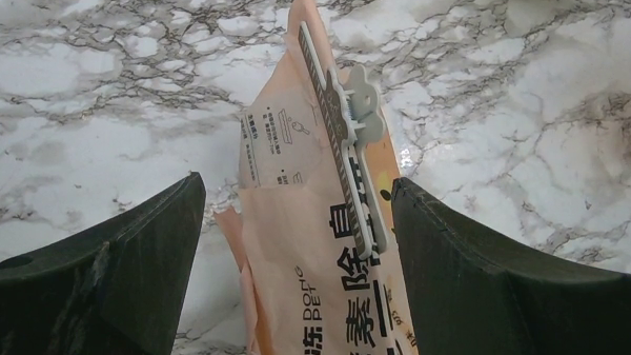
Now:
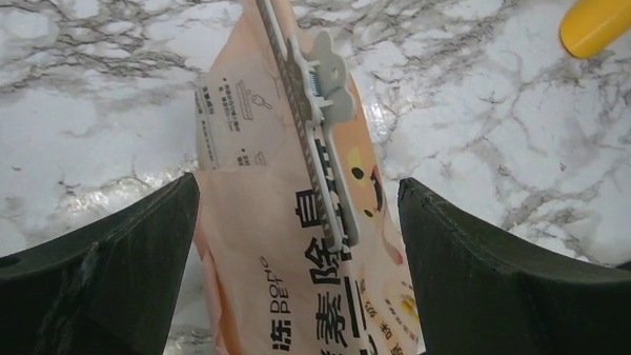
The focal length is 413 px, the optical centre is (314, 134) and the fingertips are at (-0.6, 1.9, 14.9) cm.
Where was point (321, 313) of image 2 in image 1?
[351, 317]
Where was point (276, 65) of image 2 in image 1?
[315, 95]
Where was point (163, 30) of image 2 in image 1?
[211, 67]
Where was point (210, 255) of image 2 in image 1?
[248, 267]
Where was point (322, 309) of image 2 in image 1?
[352, 313]
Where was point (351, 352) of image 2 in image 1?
[379, 351]
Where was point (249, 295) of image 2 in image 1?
[284, 304]
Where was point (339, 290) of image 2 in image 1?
[368, 294]
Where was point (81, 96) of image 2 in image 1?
[137, 124]
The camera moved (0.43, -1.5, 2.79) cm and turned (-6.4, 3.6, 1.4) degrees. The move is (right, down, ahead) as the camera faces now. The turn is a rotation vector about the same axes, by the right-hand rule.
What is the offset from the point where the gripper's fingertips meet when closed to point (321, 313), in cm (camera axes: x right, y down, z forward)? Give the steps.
Same point in image 1: (351, 317)
Lens distortion: small
Corrected for the turn = (351, 317) rotated by (6.4, -3.6, -1.4) degrees = (328, 263)
Shift in y = 263 - 313 = -50 px
Pixels from centre = 263 - 134 = 129 px
Depth = (focal length * move down - pixels from centre * move ahead) / shift = (413 * (-1.5) - 129 * 2.79) / (-50) = (-619.5 - 359.91) / (-50) = -979.41 / (-50) = 19.6 cm
Right of the camera = (x - centre x) * depth / focal length = (321 - 314) * 19.6 / 413 = 0.3 cm
Down from the camera = (y - centre y) * depth / focal length = (313 - 134) * 19.6 / 413 = 8.5 cm
Offset = (right, down, depth) - fingertips = (0.3, 8.5, 19.6) - (-0.6, 1.9, 14.9) = (0.9, 6.6, 4.7) cm
Between the fingers? no
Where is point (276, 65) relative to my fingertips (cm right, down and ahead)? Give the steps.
Same point in image 1: (315, 95)
Lens distortion: small
Corrected for the turn = (315, 95) rotated by (6.4, -3.6, -1.4) degrees = (287, 48)
Shift in y = 48 - 65 = -17 px
Pixels from centre = 48 - 134 = -86 px
Depth = (focal length * move down - pixels from centre * move ahead) / shift = (413 * (-1.5) - (-86) * 2.79) / (-17) = (-619.5 - (-239.94)) / (-17) = -379.56 / (-17) = 22.3 cm
Right of the camera = (x - centre x) * depth / focal length = (276 - 314) * 22.3 / 413 = -2.1 cm
Down from the camera = (y - centre y) * depth / focal length = (65 - 134) * 22.3 / 413 = -3.7 cm
Offset = (right, down, depth) - fingertips = (-2.1, -3.7, 22.3) - (-0.6, 1.9, 14.9) = (-1.5, -5.6, 7.4) cm
Between the fingers? no
